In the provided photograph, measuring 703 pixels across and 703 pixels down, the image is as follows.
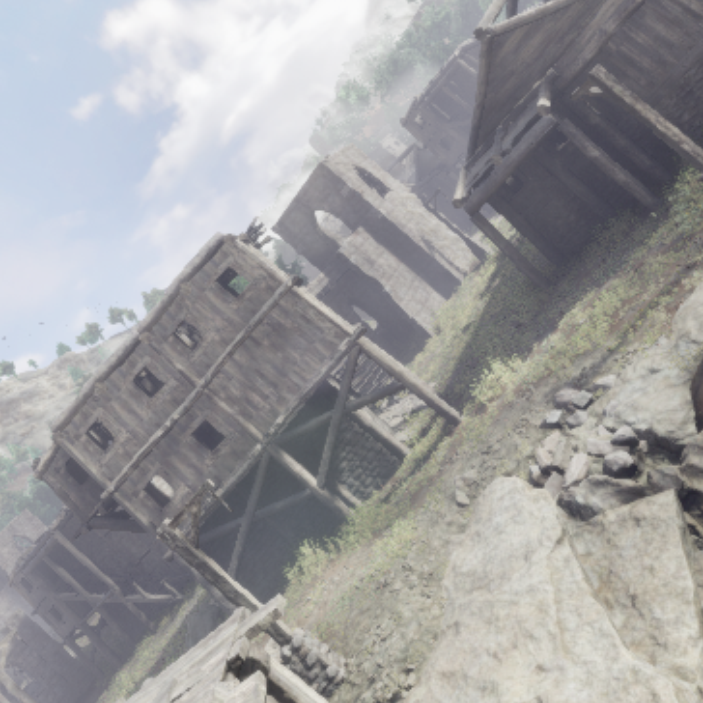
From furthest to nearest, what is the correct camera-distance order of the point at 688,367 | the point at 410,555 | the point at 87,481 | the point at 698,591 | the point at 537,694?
1. the point at 87,481
2. the point at 410,555
3. the point at 688,367
4. the point at 698,591
5. the point at 537,694

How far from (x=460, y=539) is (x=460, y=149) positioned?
41.0 meters

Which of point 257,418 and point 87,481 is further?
point 87,481

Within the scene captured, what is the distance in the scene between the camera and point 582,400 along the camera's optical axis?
1463 cm

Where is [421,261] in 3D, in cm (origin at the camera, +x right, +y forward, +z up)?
(422, 3792, 570)

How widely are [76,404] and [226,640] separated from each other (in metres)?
14.1

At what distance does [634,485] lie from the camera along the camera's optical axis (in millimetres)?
11790

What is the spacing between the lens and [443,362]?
96.2ft

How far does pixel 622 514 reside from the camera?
11.5 m

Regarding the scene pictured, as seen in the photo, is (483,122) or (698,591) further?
(483,122)

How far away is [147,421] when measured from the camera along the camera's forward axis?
20.8 m

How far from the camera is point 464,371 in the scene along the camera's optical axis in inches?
992

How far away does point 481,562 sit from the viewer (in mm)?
13142

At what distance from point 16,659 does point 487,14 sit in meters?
50.1

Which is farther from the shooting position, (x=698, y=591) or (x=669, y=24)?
(x=669, y=24)

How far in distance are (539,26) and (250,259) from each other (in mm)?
12328

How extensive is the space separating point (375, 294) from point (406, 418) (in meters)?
15.7

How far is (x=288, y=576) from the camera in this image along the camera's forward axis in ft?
69.3

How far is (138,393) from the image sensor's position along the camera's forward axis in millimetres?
20783

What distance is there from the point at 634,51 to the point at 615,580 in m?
16.3

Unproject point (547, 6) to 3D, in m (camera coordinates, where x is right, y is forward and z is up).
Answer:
(6.27, 19.24, 11.14)

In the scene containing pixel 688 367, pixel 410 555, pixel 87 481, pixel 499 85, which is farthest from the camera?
pixel 87 481

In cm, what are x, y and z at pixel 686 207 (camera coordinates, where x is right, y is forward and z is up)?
(936, 1771, 415)
